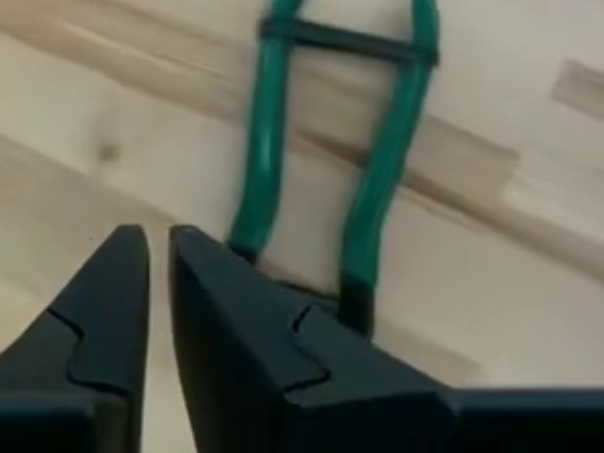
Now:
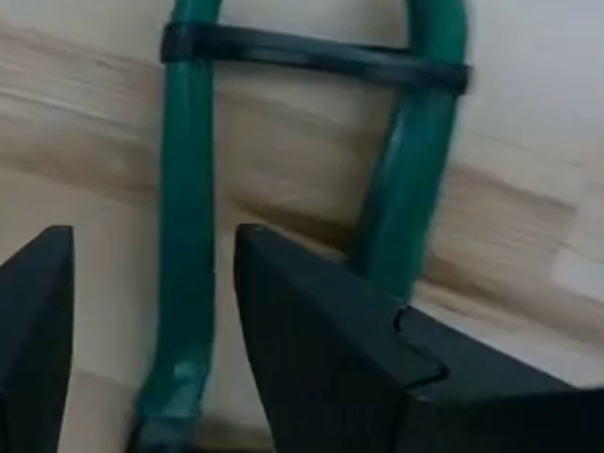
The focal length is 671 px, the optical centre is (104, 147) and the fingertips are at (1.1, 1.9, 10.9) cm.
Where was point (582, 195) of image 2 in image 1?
[524, 147]
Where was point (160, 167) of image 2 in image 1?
[252, 106]
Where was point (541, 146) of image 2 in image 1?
[497, 113]
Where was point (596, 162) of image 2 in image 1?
[534, 126]
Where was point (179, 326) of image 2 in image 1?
[253, 207]
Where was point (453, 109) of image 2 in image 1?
[431, 78]
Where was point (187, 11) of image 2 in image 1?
[271, 13]
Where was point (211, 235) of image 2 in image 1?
[280, 152]
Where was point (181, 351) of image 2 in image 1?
[253, 220]
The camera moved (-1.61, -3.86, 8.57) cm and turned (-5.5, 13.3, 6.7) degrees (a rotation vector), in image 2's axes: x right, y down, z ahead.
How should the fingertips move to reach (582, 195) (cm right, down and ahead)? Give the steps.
In image 1: (524, 147)
Lens distortion: small
Corrected for the turn = (524, 147) rotated by (5.5, -13.3, -6.7) degrees = (328, 50)
Shift in x = 328 − 582 = -254 px
Pixels from centre = 328 − 104 = 224 px
Depth = (focal length × move right − pixels from centre × move ahead) / shift = (671 × (-1.61) − 224 × 8.57) / (-254) = (-1080.31 − 1919.68) / (-254) = -2999.99 / (-254) = 11.8 cm
Right of the camera = (x − centre x) × depth / focal length = (582 − 104) × 11.8 / 671 = 8.4 cm
Down from the camera = (y − centre y) × depth / focal length = (195 − 147) × 11.8 / 671 = 0.8 cm
Offset = (right, down, depth) − fingertips = (8.4, 0.8, 11.8) − (1.1, 1.9, 10.9) = (7.3, -1.1, 0.9) cm
If I closed now, would that point be between the fingertips? no
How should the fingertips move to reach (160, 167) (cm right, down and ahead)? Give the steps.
In image 1: (252, 106)
Lens distortion: small
Corrected for the turn = (252, 106) rotated by (5.5, -13.3, -6.7) degrees = (85, 34)
Shift in y = 34 − 167 = -133 px
Pixels from centre = 34 − 147 = -113 px
Depth = (focal length × move down − pixels from centre × move ahead) / shift = (671 × (-3.86) − (-113) × 8.57) / (-133) = (-2590.06 − (-968.41)) / (-133) = -1621.65 / (-133) = 12.2 cm
Right of the camera = (x − centre x) × depth / focal length = (160 − 104) × 12.2 / 671 = 1.0 cm
Down from the camera = (y − centre y) × depth / focal length = (167 − 147) × 12.2 / 671 = 0.4 cm
Offset = (right, down, depth) − fingertips = (1.0, 0.4, 12.2) − (1.1, 1.9, 10.9) = (-0.1, -1.5, 1.3) cm
If I closed now, would that point be between the fingertips? no
